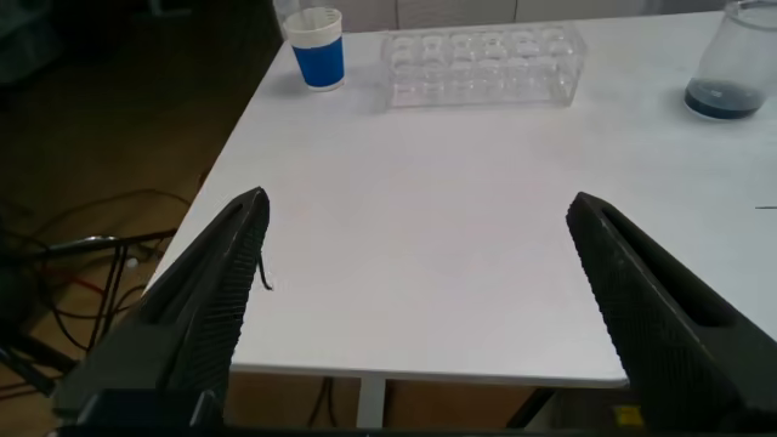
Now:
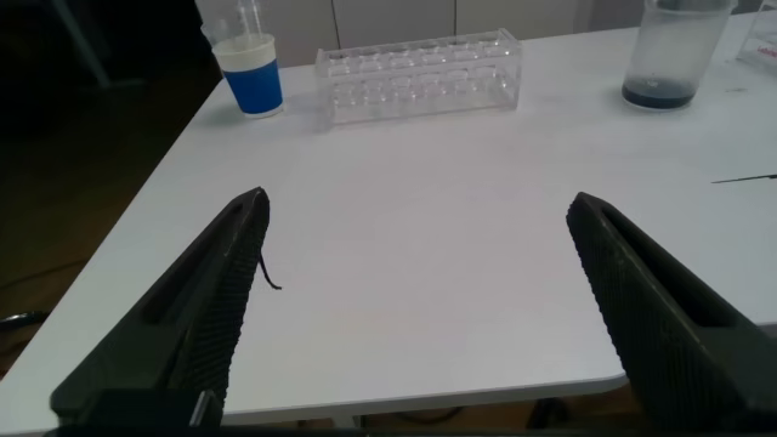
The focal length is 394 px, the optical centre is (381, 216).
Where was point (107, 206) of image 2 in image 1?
[163, 140]
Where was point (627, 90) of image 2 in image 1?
[689, 95]
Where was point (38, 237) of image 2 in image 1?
[103, 164]
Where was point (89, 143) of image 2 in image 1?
[144, 75]
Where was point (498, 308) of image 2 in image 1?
[526, 308]
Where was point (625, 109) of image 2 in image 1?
[684, 116]
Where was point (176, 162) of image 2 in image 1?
[247, 131]
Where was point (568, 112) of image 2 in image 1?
[623, 113]
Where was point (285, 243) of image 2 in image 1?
[345, 225]
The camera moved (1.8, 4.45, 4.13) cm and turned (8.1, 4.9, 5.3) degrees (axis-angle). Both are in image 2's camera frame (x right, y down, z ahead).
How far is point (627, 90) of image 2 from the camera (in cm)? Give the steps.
Match in image 1: (689, 95)
Lens distortion: small
Corrected for the turn = (689, 95) rotated by (-8.1, -4.9, -5.3) degrees = (620, 135)
Parallax in y = 135 - 90 = 45 px
Pixels from centre = 135 - 216 = -81 px
Depth = (focal length × move down - pixels from centre × move ahead) / parallax = (394 × 4.45 - (-81) × 4.13) / 45 = (1753.3 - (-334.53)) / 45 = 2087.83 / 45 = 46.4 cm
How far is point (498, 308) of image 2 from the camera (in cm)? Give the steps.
Match in image 1: (526, 308)
Lens distortion: small
Corrected for the turn = (526, 308) rotated by (-8.1, -4.9, -5.3) degrees = (504, 353)
Parallax in y = 353 - 308 = 45 px
Pixels from centre = 353 - 216 = 137 px
Depth = (focal length × move down - pixels from centre × move ahead) / parallax = (394 × 4.45 - 137 × 4.13) / 45 = (1753.3 - 565.81) / 45 = 1187.49 / 45 = 26.4 cm
